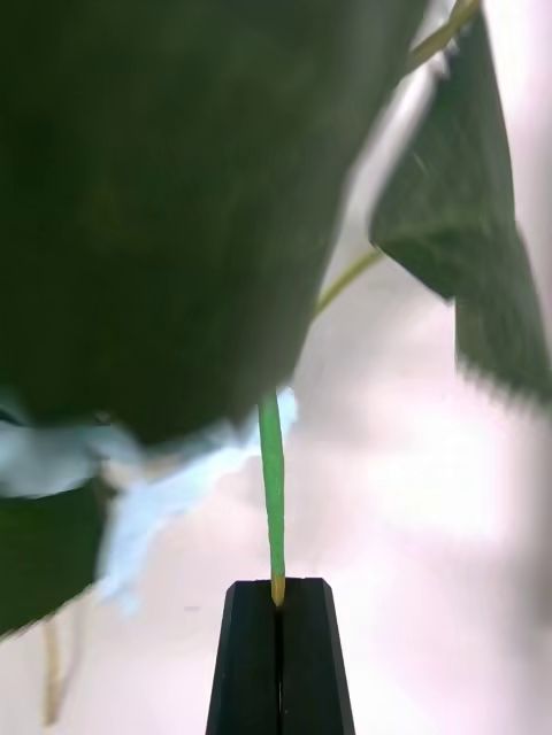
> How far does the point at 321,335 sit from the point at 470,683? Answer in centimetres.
18.7cm
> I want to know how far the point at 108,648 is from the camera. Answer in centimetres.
24.9cm
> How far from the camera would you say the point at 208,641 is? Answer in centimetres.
23.7cm
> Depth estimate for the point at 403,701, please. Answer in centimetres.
22.7cm
